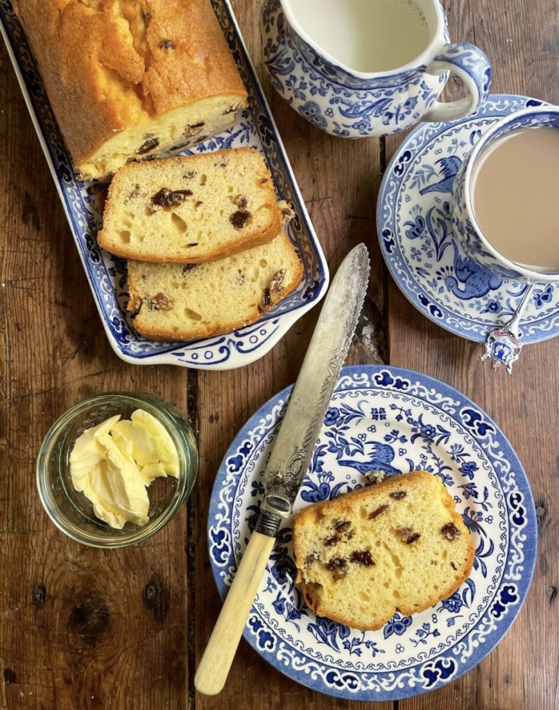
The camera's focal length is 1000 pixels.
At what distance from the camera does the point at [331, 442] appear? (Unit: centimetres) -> Around 59.0 centimetres.
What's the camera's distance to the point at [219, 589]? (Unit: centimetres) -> About 57.2 centimetres.
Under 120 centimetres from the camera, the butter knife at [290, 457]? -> Yes
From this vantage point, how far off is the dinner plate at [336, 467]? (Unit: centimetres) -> Around 59.1 centimetres.
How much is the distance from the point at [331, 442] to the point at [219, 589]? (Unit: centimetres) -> Roughly 10.7 centimetres in a straight line.
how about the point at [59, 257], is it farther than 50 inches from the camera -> No
